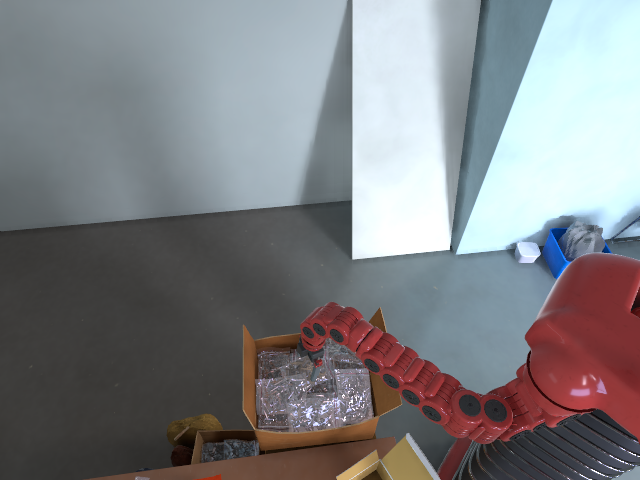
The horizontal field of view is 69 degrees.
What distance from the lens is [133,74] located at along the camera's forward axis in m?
2.336

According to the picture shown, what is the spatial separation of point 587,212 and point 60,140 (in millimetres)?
3092

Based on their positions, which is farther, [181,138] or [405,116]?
[181,138]

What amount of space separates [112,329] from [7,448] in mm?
703

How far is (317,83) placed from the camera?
2514mm

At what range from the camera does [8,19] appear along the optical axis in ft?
6.772

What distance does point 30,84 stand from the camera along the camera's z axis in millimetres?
2305

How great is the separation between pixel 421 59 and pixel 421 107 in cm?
24.4

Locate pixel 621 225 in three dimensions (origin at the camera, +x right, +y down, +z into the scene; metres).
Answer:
(1.920, -0.092, 2.941)

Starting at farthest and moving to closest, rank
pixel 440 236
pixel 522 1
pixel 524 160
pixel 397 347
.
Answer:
pixel 440 236
pixel 524 160
pixel 522 1
pixel 397 347

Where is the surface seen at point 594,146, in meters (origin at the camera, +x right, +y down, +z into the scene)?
(1.408, -0.480, 2.369)

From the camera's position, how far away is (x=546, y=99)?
6.885 ft

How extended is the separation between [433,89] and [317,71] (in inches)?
24.42

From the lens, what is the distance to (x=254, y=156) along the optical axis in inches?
111.76

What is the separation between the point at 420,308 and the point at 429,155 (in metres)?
0.881

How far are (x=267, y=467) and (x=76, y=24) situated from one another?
206.2cm

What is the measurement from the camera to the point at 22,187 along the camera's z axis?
2.783 m

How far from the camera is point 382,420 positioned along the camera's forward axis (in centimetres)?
227.5

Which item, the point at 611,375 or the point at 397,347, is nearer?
the point at 611,375

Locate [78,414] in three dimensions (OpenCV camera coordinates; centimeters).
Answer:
(-119.1, 86.1, 227.8)

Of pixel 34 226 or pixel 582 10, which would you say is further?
pixel 34 226

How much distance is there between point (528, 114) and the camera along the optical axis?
2.151 meters

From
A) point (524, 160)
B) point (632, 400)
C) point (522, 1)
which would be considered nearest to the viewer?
point (632, 400)
